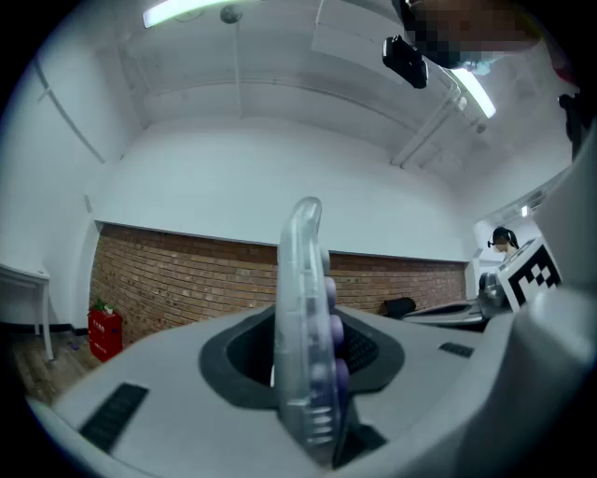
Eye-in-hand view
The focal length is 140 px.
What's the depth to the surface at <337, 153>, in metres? About 1.450 m from the camera.
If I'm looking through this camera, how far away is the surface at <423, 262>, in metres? It's roughly 1.426 m from the lens.
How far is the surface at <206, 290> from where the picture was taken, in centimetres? 94.4 cm.
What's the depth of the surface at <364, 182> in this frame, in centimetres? Approximately 138.9 cm.
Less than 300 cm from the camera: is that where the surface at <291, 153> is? Yes.
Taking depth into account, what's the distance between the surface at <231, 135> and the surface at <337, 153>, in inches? 47.4 in or so.
